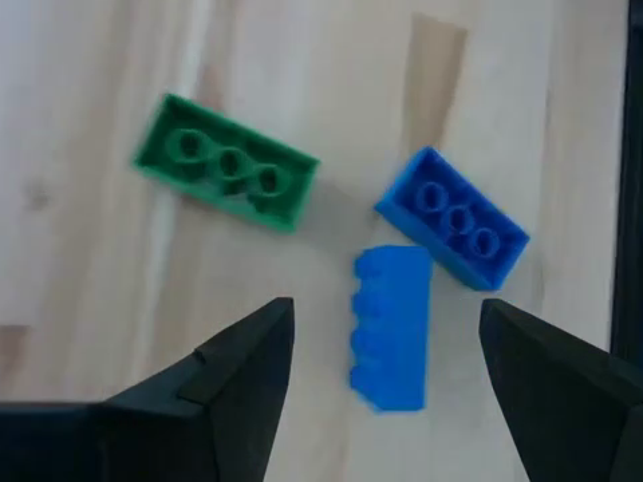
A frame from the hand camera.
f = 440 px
> Point (584, 206) closer than 0.5 m to the lens? (yes/no)
yes
> How far is the flat blue block at pixel (453, 217) to the green block at pixel (228, 161)? Use a full sentence.
A straight line from the flat blue block at pixel (453, 217) to the green block at pixel (228, 161) would be 0.100 m long.
> Along the viewing direction, how far away is the green block at pixel (228, 161)? Use a full sentence.
Judging by eye, the green block at pixel (228, 161) is 0.174 m from the camera.
> What's the distance from my viewpoint to the flat blue block at pixel (453, 217)? Use a full sentence.
The flat blue block at pixel (453, 217) has a depth from the camera of 0.193 m.
> Please report the distance between the lens and point (75, 315). Use a full sentence.
The image puts point (75, 315) at a depth of 0.179 m.
> Which is at a greater distance from the camera, point (527, 402) or point (355, 34)? Use a full sentence.
As for point (527, 402) and point (355, 34), the farther away is point (355, 34).
> what is distance between point (527, 402) and point (75, 315)
Use a full sentence.
A straight line from point (527, 402) to point (75, 315) would be 0.169 m long.
